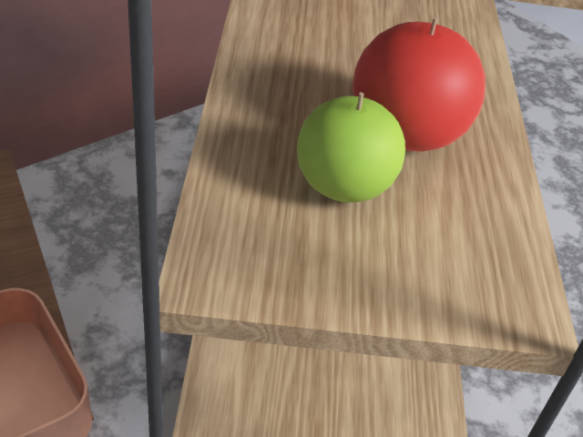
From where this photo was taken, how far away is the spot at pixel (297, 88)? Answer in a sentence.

The spot at pixel (297, 88) appears at a camera distance of 54.2 cm.

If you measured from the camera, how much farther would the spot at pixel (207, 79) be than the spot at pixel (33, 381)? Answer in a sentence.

The front-to-back separation from the spot at pixel (33, 381) back to the spot at pixel (207, 79) is 77.3 cm.

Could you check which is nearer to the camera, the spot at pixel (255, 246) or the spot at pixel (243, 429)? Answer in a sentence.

Of the spot at pixel (255, 246) and the spot at pixel (243, 429), the one in front from the camera's view is the spot at pixel (255, 246).

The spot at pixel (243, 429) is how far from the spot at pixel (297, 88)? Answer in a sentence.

The Euclidean distance from the spot at pixel (297, 88) to the spot at pixel (243, 429) measures 24.7 cm.

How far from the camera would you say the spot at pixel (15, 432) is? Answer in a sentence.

From the lens, the spot at pixel (15, 432) is about 57.2 cm away.

